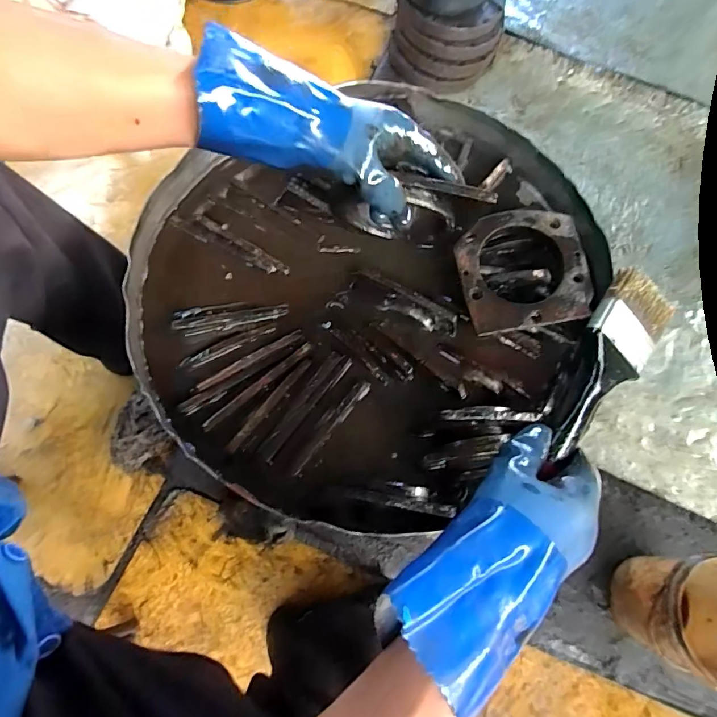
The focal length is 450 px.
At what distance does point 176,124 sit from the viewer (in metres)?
0.342

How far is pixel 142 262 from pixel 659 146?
1238mm

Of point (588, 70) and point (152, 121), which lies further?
point (588, 70)

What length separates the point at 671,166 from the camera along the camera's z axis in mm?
1105

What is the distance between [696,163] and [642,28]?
514 mm

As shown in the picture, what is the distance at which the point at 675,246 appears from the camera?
1.029 meters

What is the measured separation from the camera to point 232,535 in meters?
0.820

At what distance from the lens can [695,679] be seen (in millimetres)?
739

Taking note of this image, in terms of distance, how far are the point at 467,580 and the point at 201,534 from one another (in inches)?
26.95

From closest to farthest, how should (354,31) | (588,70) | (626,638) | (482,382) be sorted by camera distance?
(482,382)
(626,638)
(588,70)
(354,31)

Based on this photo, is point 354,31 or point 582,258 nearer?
point 582,258

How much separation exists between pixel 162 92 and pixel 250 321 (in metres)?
0.268

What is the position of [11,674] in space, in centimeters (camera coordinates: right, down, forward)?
(-25.8, 23.4, 33.5)

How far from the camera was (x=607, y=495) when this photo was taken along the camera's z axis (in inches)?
33.16

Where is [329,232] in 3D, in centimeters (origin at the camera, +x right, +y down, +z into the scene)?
(-3.9, -16.9, 60.5)

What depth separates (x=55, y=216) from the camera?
0.614 meters

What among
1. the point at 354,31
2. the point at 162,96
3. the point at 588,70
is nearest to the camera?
the point at 162,96

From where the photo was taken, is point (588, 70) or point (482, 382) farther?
point (588, 70)

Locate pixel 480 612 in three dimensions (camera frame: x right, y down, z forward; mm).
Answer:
(71, 149, 264)

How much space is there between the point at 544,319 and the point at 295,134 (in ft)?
1.156

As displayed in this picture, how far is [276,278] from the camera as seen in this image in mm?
579

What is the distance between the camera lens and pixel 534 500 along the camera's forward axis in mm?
299

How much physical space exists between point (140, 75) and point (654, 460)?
97.6 centimetres
